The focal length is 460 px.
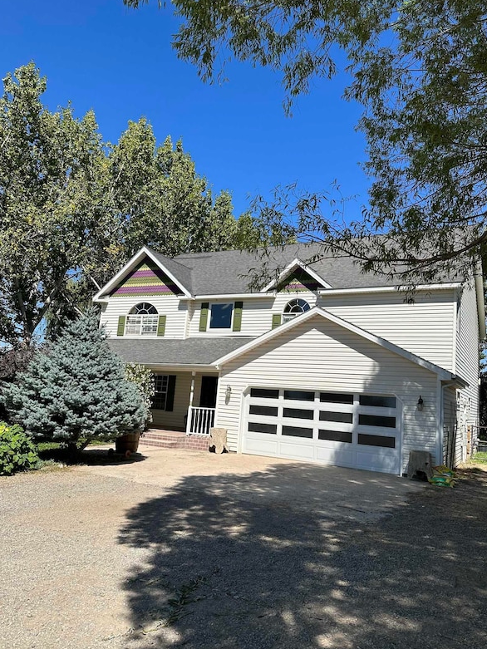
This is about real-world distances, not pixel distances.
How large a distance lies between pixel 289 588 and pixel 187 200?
102 ft

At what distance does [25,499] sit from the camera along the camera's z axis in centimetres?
811

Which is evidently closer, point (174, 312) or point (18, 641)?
point (18, 641)

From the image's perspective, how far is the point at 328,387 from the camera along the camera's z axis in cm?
1423

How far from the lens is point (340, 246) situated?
743cm

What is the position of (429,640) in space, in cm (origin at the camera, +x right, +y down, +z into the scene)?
(150, 255, 370)

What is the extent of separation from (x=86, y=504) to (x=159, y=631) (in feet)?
15.2

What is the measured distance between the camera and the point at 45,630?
3.71 m

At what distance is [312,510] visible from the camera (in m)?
8.21

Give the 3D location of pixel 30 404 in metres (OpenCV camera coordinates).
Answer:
(-5.09, 1.91, 11.16)

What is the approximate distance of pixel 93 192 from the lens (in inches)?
1080

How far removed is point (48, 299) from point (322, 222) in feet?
80.3

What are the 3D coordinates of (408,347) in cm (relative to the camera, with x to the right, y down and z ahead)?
(558, 79, 1565)

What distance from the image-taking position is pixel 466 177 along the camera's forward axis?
24.1 ft

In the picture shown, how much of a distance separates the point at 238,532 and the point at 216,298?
45.9 ft

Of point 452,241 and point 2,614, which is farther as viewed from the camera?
point 452,241

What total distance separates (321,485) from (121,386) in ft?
18.6

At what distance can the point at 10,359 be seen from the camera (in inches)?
596

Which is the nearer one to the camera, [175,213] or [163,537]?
[163,537]

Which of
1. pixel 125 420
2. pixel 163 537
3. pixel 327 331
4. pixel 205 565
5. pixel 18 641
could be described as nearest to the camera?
pixel 18 641

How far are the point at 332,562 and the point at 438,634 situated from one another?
183 centimetres

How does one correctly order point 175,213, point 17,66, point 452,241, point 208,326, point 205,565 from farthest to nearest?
1. point 175,213
2. point 17,66
3. point 208,326
4. point 452,241
5. point 205,565

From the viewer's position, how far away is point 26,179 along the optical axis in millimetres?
27193
